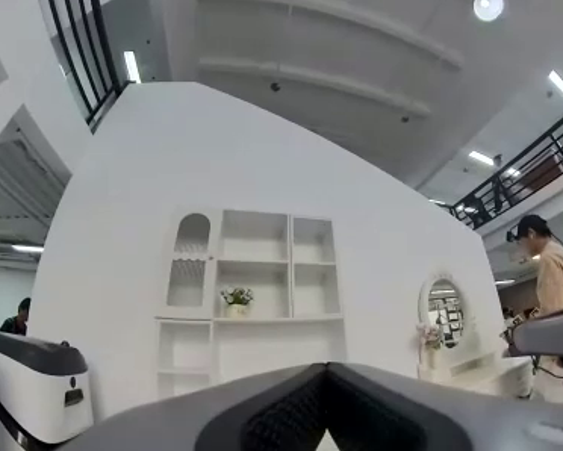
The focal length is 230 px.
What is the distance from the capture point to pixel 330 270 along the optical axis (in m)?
1.376

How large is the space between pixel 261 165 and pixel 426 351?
6.332ft

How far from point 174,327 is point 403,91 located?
231.22 inches

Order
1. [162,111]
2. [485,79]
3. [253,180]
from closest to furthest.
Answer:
[253,180]
[162,111]
[485,79]

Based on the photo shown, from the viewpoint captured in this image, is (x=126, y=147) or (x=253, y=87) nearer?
(x=126, y=147)

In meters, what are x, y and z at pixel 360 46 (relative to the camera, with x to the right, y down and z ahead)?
(1.418, -3.683, 3.876)

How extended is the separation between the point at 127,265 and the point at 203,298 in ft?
2.075

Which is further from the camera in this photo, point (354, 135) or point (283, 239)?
point (354, 135)

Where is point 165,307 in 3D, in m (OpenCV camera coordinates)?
(-0.581, 0.388, 1.055)

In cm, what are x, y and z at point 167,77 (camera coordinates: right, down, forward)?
(-203.9, -255.5, 359.7)

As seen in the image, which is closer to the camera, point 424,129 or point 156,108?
point 156,108

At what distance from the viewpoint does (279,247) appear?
156.6 cm

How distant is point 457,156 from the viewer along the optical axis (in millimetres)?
4968

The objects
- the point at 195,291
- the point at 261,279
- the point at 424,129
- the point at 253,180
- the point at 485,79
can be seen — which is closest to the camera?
the point at 195,291

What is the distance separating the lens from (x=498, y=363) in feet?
3.491

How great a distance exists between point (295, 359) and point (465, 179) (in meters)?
7.077

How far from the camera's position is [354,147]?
5.837 meters

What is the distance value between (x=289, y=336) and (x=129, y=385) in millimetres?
979

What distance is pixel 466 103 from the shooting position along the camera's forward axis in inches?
159.28

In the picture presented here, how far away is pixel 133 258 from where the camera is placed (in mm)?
1364

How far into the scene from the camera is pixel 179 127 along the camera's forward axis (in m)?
1.971

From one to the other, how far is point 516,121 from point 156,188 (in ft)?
23.431

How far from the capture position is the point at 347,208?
5.956ft
